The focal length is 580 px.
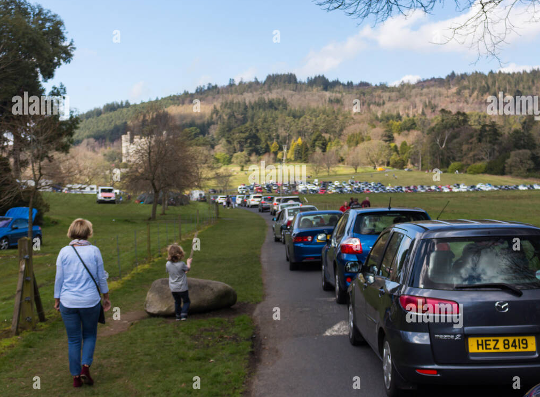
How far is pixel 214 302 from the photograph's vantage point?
1062 cm

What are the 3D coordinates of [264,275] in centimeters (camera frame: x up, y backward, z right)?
(-213, -1593, -15)

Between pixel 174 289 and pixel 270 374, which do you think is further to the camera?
pixel 174 289

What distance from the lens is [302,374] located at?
649cm

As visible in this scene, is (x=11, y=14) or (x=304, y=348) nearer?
(x=304, y=348)

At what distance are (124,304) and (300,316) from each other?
388cm

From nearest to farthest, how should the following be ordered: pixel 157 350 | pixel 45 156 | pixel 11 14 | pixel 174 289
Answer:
pixel 157 350
pixel 174 289
pixel 45 156
pixel 11 14

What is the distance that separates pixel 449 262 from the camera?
17.1ft

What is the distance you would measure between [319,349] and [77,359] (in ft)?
10.4

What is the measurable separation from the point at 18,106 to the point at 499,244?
3361cm

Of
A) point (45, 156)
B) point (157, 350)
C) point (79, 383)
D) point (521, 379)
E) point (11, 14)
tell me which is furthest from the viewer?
point (11, 14)

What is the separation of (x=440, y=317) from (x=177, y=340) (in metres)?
4.49

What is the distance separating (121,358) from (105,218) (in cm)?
4401

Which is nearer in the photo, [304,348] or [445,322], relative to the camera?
[445,322]

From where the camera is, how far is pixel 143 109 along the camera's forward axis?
66909mm

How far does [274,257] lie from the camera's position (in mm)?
21024

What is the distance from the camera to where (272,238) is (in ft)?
101

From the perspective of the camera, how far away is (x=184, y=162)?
159 feet

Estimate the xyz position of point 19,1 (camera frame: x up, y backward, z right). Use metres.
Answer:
(14.62, -43.19, -18.57)

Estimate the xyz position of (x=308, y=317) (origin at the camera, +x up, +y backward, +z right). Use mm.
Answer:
(-2073, -10072, 670)

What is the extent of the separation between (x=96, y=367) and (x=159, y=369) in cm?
79

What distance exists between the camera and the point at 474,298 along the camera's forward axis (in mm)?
4991

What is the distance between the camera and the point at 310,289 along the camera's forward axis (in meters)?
13.3
